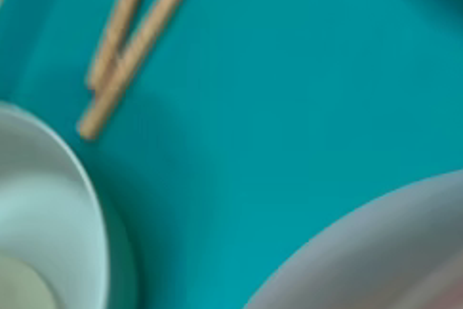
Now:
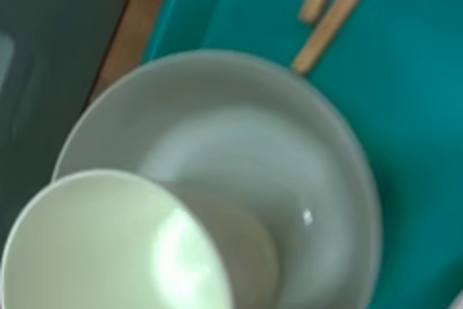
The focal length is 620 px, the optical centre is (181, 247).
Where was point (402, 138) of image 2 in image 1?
[181, 200]
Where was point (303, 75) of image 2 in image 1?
[87, 142]
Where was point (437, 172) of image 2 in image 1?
[213, 231]
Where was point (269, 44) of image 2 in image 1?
[65, 121]
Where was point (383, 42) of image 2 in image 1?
[163, 112]
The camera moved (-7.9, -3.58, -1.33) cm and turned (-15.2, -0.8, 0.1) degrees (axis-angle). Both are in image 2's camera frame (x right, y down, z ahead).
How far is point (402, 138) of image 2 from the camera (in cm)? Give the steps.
Same point in image 1: (181, 200)
Lens distortion: small
With the camera's turn undone = (181, 200) rotated by (15.2, 0.8, -0.1) degrees = (190, 27)
Disparity in x = 190 - 402 = -212 px
Pixels from centre = 190 - 181 = 9 px
Depth = (focal length · move right - pixels from centre · move ahead) / disparity = (620 · (-7.9) - 9 · (-1.33)) / (-212) = (-4898 - (-11.97)) / (-212) = -4886.03 / (-212) = 23.0 cm
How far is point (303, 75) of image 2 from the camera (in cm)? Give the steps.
Same point in image 1: (87, 142)
Lens distortion: small
With the camera's turn undone = (87, 142) rotated by (15.2, 0.8, -0.1) degrees = (88, -39)
Disparity in x = 88 - 303 = -215 px
Pixels from centre = 88 - 181 = -93 px
Depth = (focal length · move right - pixels from centre · move ahead) / disparity = (620 · (-7.9) - (-93) · (-1.33)) / (-215) = (-4898 - 123.69) / (-215) = -5021.69 / (-215) = 23.4 cm
